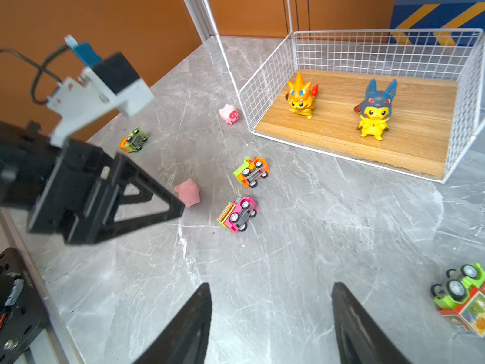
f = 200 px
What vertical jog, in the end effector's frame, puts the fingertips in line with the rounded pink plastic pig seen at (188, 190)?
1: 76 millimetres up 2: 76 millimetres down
2: 76 millimetres down
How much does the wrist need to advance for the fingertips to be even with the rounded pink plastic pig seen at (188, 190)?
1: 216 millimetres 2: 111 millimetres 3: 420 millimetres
1: 216 millimetres
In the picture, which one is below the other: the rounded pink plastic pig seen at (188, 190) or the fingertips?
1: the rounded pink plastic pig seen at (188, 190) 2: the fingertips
2: the fingertips
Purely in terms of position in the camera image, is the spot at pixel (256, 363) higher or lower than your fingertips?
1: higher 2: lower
2: lower
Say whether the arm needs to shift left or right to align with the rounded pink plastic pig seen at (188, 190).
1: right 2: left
2: left
